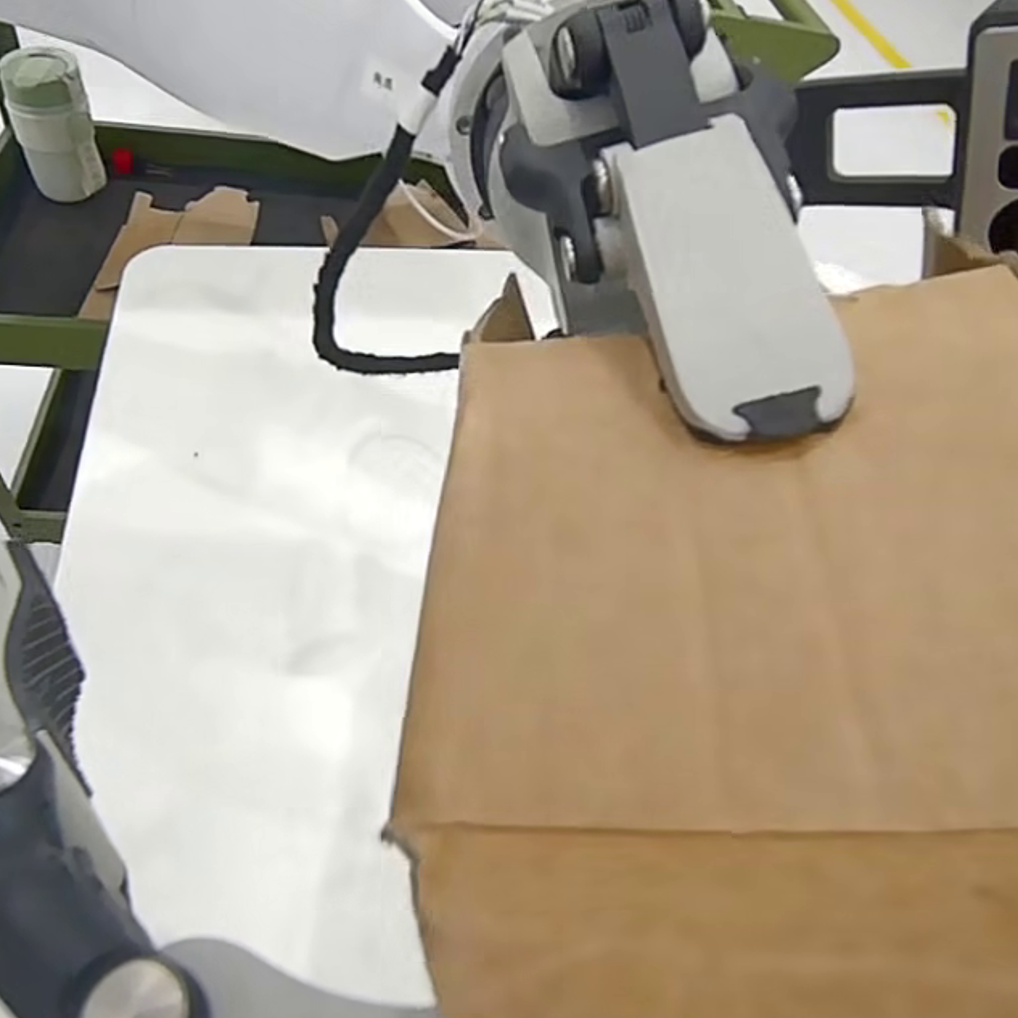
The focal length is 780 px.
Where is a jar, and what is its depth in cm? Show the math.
Pixel: (53, 123)
Endpoints: (13, 134), (90, 113)
Apparent size = sqrt((90 - 13)^2 + (134 - 113)^2) = 80 px
True size ≈ 7.9 cm
Depth = focal length * true size / apparent size = 780 * 7.9 / 80 = 77.0 cm
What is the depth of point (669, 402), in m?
0.107
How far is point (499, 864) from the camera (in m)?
0.070
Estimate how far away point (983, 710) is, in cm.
7.2
